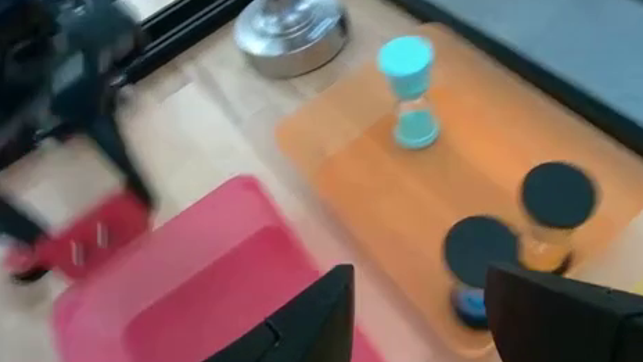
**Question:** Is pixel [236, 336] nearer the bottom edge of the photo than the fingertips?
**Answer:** Yep.

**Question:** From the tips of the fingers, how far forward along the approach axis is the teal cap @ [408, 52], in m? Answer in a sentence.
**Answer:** The axial distance from the jaws to the teal cap @ [408, 52] is 0.290 m.

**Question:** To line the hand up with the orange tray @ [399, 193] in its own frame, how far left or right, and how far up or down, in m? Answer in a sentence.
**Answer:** Aligning the claw with the orange tray @ [399, 193] in the gripper frame takes 0.002 m to the right and 0.076 m down.

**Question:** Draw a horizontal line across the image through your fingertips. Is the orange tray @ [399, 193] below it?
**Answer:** Nope.

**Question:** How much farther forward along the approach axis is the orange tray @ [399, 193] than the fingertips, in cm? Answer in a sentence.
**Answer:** The forward distance from the fingertips along the approach axis to the orange tray @ [399, 193] is 29.8 cm.

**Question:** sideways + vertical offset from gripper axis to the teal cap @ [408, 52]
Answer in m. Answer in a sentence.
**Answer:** In the tool frame, pointing the fingers straight at the teal cap @ [408, 52] calls for a shift of 0.007 m to the right and 0.048 m up.

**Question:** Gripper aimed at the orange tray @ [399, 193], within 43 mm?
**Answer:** Nope.

